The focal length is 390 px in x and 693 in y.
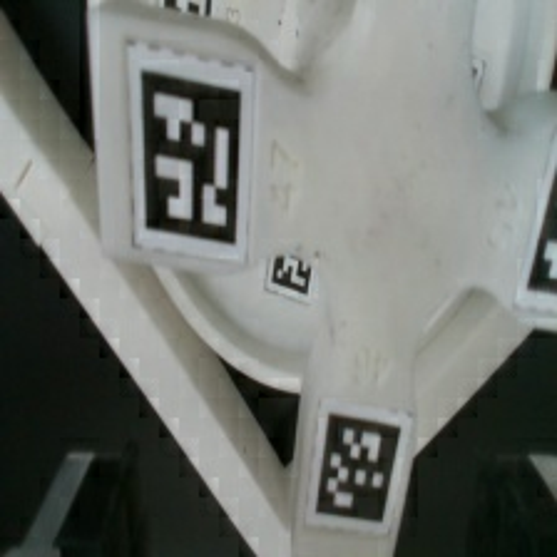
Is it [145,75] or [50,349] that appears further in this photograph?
[50,349]

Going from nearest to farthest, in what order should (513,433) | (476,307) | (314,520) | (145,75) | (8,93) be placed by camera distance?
(145,75)
(314,520)
(8,93)
(476,307)
(513,433)

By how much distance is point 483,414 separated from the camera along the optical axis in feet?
0.821

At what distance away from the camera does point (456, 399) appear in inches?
8.14

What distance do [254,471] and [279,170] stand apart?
0.153 meters

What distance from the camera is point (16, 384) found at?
0.735ft

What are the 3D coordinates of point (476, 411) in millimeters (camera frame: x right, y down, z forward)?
(122, 49, 249)

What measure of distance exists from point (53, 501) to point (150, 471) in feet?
0.616

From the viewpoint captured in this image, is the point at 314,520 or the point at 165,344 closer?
the point at 314,520

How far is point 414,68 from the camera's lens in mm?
79

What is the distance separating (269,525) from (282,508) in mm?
10

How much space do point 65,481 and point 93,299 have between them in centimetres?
11.7

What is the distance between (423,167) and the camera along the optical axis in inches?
3.35

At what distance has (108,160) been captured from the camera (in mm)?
82

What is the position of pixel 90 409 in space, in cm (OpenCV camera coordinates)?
(-11.2, 4.5, 23.1)

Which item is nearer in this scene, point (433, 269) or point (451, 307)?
point (433, 269)

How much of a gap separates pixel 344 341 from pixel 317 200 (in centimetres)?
2.3

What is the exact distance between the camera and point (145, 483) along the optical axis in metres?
0.248

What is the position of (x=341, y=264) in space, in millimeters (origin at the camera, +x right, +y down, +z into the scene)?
(14, -1, 90)

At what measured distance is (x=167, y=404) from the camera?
196 mm

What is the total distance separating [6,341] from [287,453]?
164 mm

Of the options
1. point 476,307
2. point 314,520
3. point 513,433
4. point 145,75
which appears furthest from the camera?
point 513,433

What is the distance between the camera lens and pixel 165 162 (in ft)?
0.272
